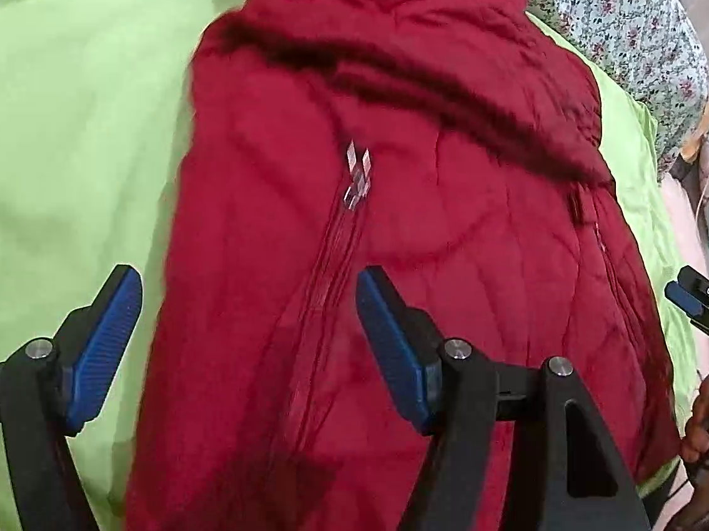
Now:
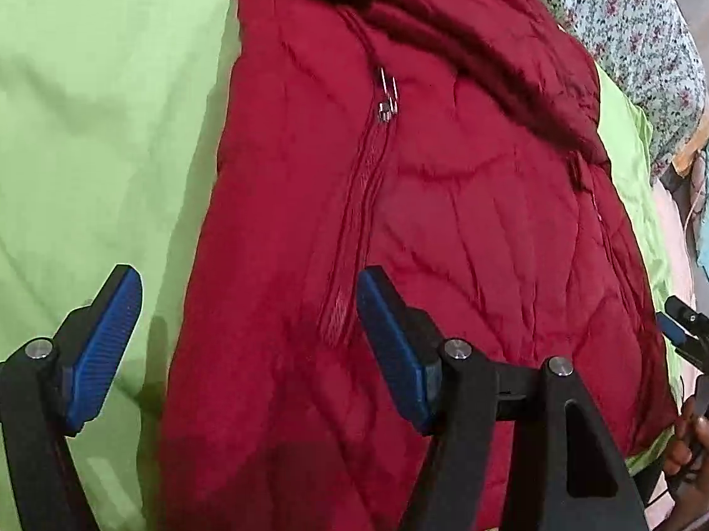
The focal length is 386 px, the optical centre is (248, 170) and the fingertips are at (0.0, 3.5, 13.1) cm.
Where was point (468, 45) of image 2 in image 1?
[451, 94]
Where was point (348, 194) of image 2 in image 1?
[310, 295]
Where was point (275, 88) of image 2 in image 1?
[229, 181]
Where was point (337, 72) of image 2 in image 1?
[299, 151]
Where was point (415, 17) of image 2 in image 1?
[388, 72]
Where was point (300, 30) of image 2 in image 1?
[257, 105]
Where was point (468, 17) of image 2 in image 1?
[449, 64]
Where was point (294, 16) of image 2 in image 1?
[251, 88]
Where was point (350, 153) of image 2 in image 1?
[313, 249]
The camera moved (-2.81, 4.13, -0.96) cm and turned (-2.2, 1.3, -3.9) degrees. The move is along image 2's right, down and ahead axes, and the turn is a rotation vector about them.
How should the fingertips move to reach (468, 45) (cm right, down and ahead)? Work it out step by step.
Same point in image 1: (451, 94)
Lens distortion: too large to triangulate
Depth ~ 23.6 cm
Right of the camera ~ 16.0 cm
Down from the camera ~ -9.1 cm
Offset = (right, down, depth) - fingertips = (16.0, -9.1, 23.6) - (0.0, 3.5, 13.1) = (16.0, -12.6, 10.5) cm
Would the fingertips close on that exact spot? no
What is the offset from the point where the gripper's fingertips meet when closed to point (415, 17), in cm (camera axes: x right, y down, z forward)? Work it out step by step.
Same point in image 1: (388, 72)
Lens distortion: too large to triangulate
Depth ~ 22.9 cm
Right of the camera ~ 11.3 cm
Down from the camera ~ -10.4 cm
Offset = (right, down, depth) - fingertips = (11.3, -10.4, 22.9) - (0.0, 3.5, 13.1) = (11.3, -13.9, 9.8) cm
Would the fingertips close on that exact spot? no
